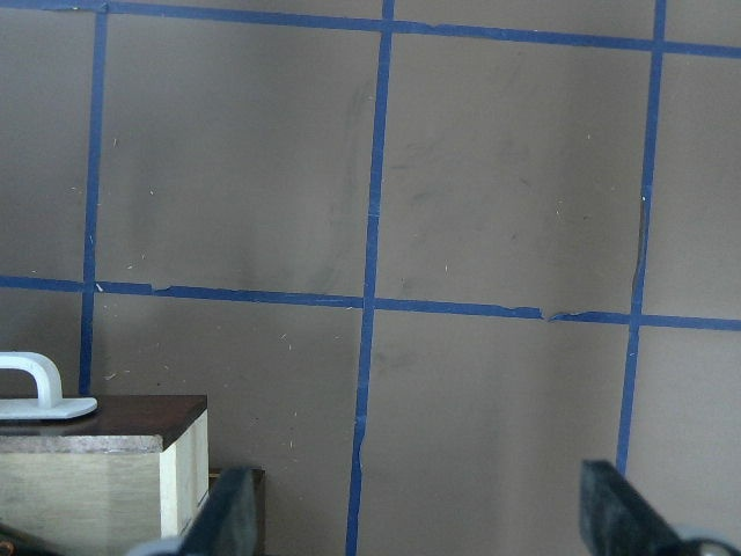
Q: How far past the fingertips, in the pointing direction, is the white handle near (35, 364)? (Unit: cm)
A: 18 centimetres
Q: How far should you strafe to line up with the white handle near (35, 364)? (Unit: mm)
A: Left: 231 millimetres
